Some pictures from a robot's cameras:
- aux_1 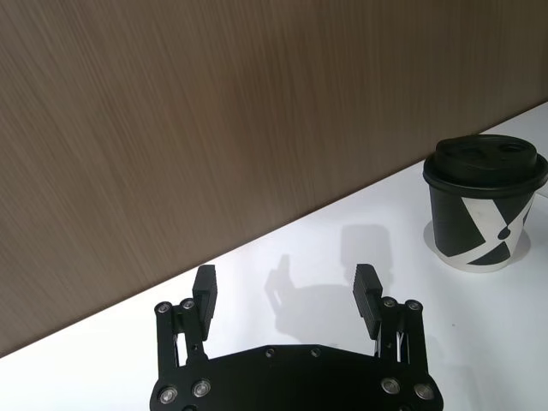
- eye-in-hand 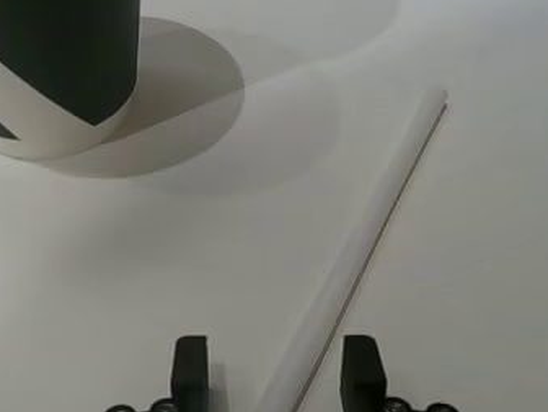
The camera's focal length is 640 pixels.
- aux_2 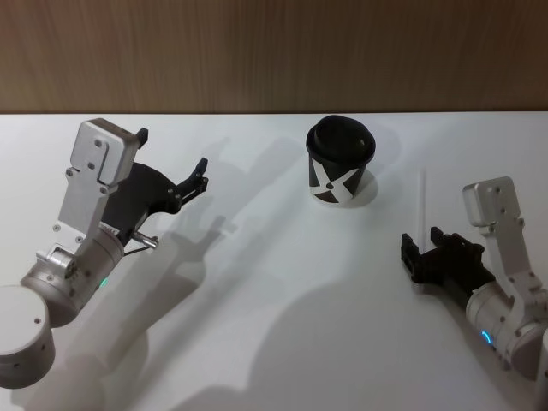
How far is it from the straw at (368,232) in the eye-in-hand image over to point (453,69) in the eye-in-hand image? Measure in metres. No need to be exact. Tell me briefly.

About 0.10 meters, straight-line.

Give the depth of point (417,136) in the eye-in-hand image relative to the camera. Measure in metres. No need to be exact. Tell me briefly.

About 0.24 meters from the camera.

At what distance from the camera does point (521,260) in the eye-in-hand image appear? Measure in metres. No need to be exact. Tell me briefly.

Approximately 0.21 meters.

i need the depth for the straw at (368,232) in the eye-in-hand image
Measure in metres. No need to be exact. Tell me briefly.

Approximately 0.21 meters.

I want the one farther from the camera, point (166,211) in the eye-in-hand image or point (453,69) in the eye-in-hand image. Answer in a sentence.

Point (453,69) in the eye-in-hand image, it's more distant.

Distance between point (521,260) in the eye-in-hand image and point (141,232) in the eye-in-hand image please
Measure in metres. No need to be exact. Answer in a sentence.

That's roughly 0.12 meters.

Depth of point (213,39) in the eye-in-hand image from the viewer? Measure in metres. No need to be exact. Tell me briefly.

Approximately 0.27 meters.

